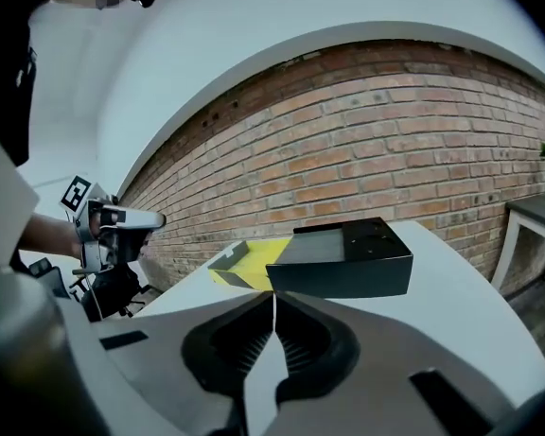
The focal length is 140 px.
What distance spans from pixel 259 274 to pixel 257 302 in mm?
208

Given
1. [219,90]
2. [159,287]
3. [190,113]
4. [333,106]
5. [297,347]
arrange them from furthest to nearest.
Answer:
[159,287] > [190,113] > [219,90] > [333,106] > [297,347]

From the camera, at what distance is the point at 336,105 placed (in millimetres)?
391

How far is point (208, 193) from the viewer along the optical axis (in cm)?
70.9

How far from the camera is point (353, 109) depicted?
37.4cm

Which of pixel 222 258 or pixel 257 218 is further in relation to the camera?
pixel 257 218

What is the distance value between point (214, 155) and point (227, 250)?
0.454 meters

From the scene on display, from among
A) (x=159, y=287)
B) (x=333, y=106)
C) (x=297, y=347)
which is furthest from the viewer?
(x=159, y=287)

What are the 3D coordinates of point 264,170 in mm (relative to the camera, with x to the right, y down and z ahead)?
(-33, -191, 561)

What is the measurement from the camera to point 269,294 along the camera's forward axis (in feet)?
0.342

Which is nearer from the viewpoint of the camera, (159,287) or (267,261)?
(267,261)

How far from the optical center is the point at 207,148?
636 millimetres

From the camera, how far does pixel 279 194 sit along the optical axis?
1.856 ft

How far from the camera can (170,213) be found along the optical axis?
907mm

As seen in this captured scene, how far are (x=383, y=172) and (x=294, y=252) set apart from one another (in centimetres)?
41.0

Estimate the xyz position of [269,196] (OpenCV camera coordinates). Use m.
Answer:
(-0.014, -0.090, 0.585)

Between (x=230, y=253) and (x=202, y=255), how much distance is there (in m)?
0.549

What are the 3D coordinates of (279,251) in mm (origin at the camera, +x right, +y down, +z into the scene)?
(24, 112, 472)

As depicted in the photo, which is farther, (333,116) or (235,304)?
(333,116)

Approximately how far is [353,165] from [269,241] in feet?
1.293

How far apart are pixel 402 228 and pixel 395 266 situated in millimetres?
320

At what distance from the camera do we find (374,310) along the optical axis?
0.570 feet

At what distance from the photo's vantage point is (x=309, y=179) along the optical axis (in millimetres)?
504
